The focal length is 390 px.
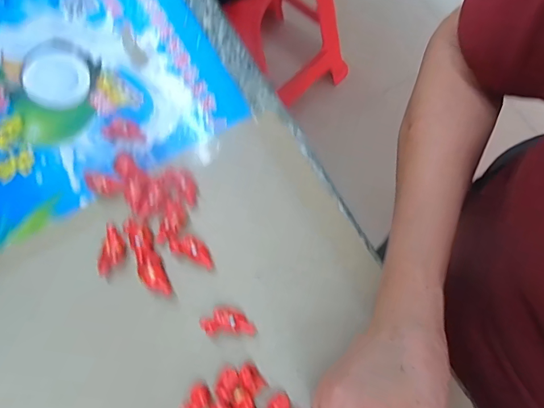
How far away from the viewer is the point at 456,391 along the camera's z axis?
0.259 m

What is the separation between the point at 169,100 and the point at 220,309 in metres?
0.199

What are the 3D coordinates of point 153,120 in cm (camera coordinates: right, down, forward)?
(-10.4, -7.4, 36.2)

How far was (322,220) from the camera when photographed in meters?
0.318

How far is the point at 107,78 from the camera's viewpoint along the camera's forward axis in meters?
0.388

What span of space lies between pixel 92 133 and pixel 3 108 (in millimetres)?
97

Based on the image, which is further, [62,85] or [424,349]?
[62,85]

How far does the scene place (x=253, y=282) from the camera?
300mm

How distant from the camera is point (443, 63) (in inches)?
11.43

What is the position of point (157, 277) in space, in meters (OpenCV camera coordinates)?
(-0.084, 0.055, 0.299)

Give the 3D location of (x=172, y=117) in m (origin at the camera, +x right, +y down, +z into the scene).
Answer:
(-0.088, -0.077, 0.362)

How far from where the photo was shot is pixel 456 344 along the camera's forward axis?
32.9cm

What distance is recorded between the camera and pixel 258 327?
284 millimetres

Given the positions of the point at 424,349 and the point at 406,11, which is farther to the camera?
the point at 406,11

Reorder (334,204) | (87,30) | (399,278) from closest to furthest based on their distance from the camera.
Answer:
(399,278) < (334,204) < (87,30)

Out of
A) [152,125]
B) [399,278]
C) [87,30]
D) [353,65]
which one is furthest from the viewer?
[353,65]

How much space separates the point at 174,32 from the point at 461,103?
275mm

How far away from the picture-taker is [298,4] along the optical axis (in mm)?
1166

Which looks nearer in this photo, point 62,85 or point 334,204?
point 334,204

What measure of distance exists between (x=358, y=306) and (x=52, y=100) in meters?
0.335

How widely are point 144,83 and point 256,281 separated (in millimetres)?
218

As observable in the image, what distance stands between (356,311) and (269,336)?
6.6cm

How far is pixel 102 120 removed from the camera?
36.9 cm
